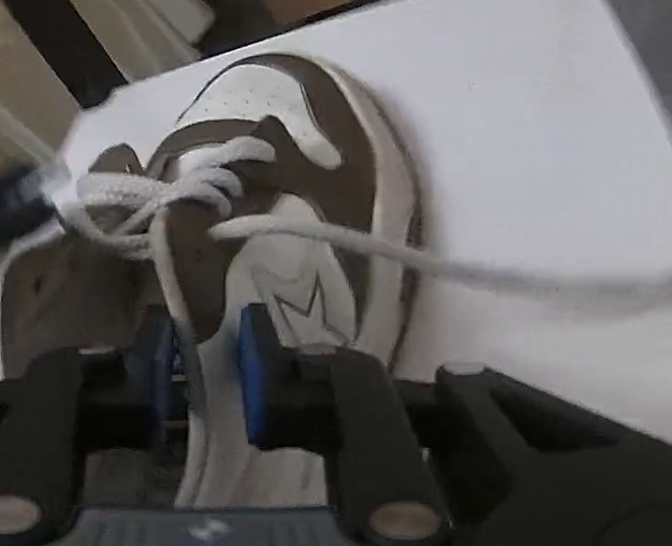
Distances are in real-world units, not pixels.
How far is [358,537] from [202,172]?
154mm

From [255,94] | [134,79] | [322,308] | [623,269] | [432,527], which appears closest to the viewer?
[432,527]

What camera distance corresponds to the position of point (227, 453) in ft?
0.462

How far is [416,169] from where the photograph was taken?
293 millimetres

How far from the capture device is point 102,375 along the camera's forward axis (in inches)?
3.51

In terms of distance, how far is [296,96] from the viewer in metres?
0.265

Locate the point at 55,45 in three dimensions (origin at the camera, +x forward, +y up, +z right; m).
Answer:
(0.402, 0.148, -0.183)

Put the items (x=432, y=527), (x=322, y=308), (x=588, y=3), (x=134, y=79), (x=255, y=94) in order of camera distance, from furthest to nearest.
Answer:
(x=134, y=79) > (x=588, y=3) > (x=255, y=94) > (x=322, y=308) > (x=432, y=527)

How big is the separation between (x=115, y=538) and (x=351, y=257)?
0.173 metres

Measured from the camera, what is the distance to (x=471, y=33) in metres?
0.328

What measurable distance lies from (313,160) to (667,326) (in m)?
0.139

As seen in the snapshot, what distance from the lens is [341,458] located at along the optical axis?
7.1 centimetres

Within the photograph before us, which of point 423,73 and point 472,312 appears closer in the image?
point 472,312

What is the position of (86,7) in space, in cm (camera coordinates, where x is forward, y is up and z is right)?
(69.5, 30.1, -28.0)

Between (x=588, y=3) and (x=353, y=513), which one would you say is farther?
(x=588, y=3)

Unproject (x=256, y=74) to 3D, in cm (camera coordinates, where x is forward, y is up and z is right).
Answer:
(27.8, 8.3, -3.3)

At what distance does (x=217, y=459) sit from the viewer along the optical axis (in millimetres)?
140

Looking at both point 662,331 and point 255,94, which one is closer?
point 662,331

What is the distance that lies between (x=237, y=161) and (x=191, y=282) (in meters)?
0.076

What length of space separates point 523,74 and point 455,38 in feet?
0.161

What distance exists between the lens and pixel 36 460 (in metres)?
0.064

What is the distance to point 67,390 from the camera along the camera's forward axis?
3.14 inches

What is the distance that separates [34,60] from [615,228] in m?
0.580
